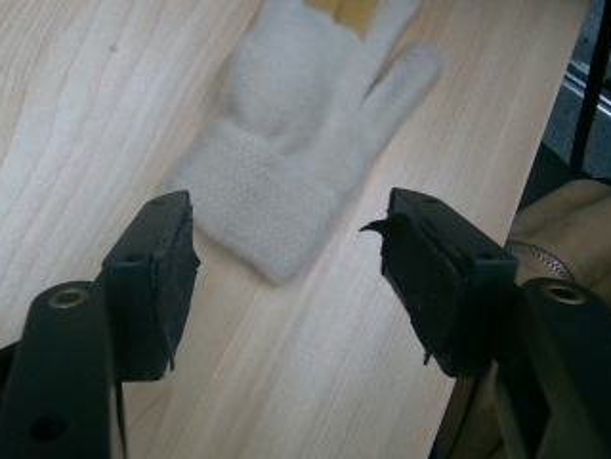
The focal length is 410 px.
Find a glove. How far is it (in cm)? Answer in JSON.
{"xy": [272, 171], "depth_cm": 19.2}
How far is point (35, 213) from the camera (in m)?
0.189
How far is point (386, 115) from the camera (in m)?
0.221
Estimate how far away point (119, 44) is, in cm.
21.3
